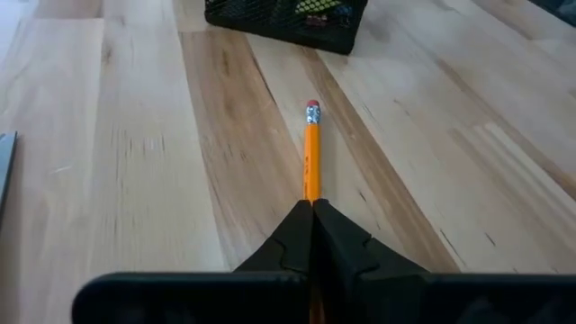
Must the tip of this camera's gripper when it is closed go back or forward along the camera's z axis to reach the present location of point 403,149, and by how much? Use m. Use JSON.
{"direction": "forward", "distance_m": 0.038}

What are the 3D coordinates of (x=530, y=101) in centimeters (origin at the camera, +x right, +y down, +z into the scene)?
(16.4, -4.3, 19.6)

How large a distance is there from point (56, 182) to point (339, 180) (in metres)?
0.111

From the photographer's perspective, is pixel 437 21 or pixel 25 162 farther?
pixel 437 21

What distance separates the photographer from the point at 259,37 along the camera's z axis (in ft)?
0.632

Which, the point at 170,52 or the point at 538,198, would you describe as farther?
the point at 170,52

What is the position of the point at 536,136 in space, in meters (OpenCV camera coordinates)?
(0.148, -0.017, 0.172)

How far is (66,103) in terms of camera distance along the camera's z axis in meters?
0.132

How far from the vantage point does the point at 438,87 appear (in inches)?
7.40

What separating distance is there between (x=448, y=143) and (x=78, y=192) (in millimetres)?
172

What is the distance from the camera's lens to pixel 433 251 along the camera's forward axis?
114mm

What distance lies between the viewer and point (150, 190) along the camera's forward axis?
0.112 metres

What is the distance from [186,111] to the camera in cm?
14.1

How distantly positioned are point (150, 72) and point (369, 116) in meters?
0.120

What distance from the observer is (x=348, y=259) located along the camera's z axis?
0.065 metres

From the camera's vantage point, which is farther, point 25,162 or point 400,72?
point 400,72

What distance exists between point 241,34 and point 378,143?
0.116 metres

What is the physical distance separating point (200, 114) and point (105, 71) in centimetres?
5.8

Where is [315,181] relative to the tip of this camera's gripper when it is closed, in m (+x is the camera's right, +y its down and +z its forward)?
(0.000, -0.012, 0.011)

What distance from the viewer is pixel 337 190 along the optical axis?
12.5 centimetres

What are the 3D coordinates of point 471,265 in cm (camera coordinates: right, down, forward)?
(7.1, 4.0, 11.3)

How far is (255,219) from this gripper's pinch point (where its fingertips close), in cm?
2.4

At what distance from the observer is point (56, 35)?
0.161 meters

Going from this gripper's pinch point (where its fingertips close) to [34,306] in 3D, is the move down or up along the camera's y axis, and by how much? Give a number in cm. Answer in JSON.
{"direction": "down", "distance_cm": 2.2}

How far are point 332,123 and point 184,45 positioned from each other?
102 mm

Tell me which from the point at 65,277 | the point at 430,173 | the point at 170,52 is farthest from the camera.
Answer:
the point at 170,52

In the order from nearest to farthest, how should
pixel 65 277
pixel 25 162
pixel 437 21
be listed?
pixel 65 277
pixel 25 162
pixel 437 21
